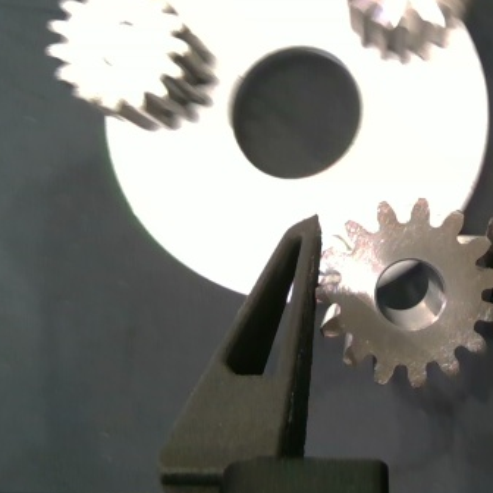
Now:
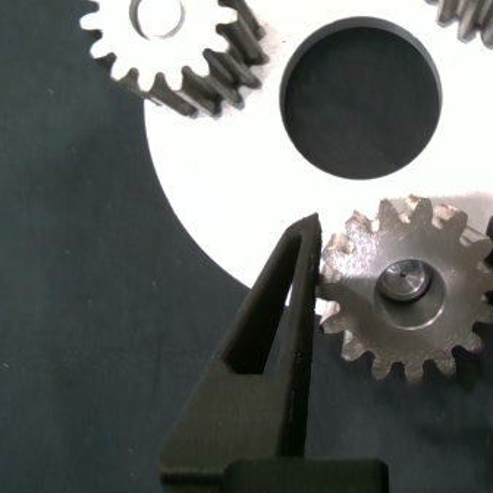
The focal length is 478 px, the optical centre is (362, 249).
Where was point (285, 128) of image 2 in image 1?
[235, 138]
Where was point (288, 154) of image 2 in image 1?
[236, 160]
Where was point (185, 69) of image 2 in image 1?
[147, 94]
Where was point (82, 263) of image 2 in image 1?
[59, 266]
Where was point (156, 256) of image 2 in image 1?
[125, 257]
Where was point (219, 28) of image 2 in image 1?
[173, 57]
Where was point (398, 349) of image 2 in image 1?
moved
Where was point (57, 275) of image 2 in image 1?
[37, 278]
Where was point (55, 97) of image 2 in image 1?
[32, 123]
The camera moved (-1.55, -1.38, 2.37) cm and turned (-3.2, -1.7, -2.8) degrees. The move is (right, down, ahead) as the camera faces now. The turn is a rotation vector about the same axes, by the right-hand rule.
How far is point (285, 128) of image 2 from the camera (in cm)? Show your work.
In image 1: (235, 138)
Lens distortion: small
With the camera's turn undone = (235, 138) rotated by (3.2, 1.7, 2.8) degrees = (255, 105)
Parallax in x = 255 - 285 = -30 px
Pixels from centre = 255 - 362 = -107 px
Depth = (focal length × move right - pixels from centre × move ahead) / parallax = (478 × (-1.55) - (-107) × 2.37) / (-30) = (-740.9 - (-253.59)) / (-30) = -487.31 / (-30) = 16.2 cm
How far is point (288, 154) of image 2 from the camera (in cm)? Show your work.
In image 1: (236, 160)
Lens distortion: small
With the camera's turn undone = (236, 160) rotated by (3.2, 1.7, 2.8) degrees = (255, 127)
Parallax in x = 255 - 288 = -33 px
Pixels from centre = 255 - 362 = -107 px
Depth = (focal length × move right - pixels from centre × move ahead) / parallax = (478 × (-1.55) - (-107) × 2.37) / (-33) = (-740.9 - (-253.59)) / (-33) = -487.31 / (-33) = 14.8 cm
